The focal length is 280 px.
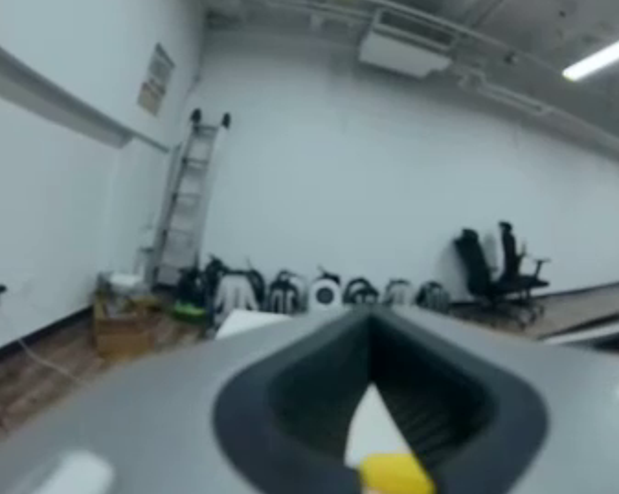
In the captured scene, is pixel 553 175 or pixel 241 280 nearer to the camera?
pixel 241 280

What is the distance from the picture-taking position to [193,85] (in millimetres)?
2676

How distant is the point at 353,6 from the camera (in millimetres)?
2071

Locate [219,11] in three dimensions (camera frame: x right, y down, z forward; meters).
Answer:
(-1.143, -2.473, 2.357)

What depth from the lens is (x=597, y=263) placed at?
137.35 inches

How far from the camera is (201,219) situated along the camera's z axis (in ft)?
9.251

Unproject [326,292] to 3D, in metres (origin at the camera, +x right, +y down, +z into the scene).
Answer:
(0.142, 0.414, 2.559)

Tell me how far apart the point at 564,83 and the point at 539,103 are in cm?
100.7

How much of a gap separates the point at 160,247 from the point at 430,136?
3.276 meters

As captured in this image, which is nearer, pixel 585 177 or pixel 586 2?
pixel 586 2

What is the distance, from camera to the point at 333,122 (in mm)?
2856

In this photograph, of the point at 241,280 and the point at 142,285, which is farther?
the point at 241,280

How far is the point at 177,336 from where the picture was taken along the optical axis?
211.7 cm

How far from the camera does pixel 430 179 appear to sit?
3.038m

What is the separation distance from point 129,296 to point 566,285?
18.222ft

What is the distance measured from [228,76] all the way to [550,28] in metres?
3.991

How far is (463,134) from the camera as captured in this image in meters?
3.017

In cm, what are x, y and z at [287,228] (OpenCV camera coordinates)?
(-23.1, -18.6, 294.8)

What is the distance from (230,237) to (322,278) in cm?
101.1

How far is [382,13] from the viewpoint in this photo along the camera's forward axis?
1953 mm

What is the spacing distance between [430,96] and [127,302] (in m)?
3.730
